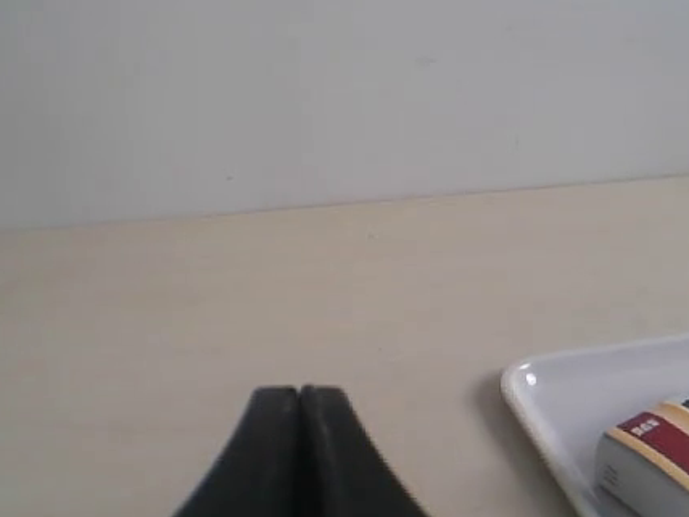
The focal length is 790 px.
Q1. If you measured straight from the point at (556,397) to the point at (119,166) with a ruler, what would you get, in cm? Reply in plain English.
A1. The distance from the point at (556,397) to the point at (119,166) is 38.2 cm.

Q2. Report the depth value at the point at (76,335). Measure in cm. Reply in plain English.
A2. Measured from the camera, the point at (76,335) is 52.0 cm away.

Q3. The point at (684,65) is how far from the camera, in cm? Reply in plain English.
A3. The distance from the camera to the point at (684,65) is 66.0 cm.

Q4. What's the distance from my viewpoint to the point at (556,397), in cm? Reply in plain English.
A4. By my estimate, the point at (556,397) is 45.1 cm from the camera.

Q5. How far back from the point at (99,397) is the point at (119,166) along the optical axis, in cm? Reply in plain English.
A5. With the point at (99,397) set to zero depth, the point at (119,166) sits at 17.2 cm.

Q6. Which is at a greater distance from the camera, the point at (92,215) or the point at (301,327)? Reply in plain English.
A6. From the camera's viewpoint, the farther of the point at (92,215) and the point at (301,327) is the point at (92,215).

Q7. What's the as-the-crow-flies distance from the point at (301,327) to the point at (76,335), in cm? Reply in plain English.
A7. A straight line from the point at (301,327) to the point at (76,335) would be 15.0 cm long.

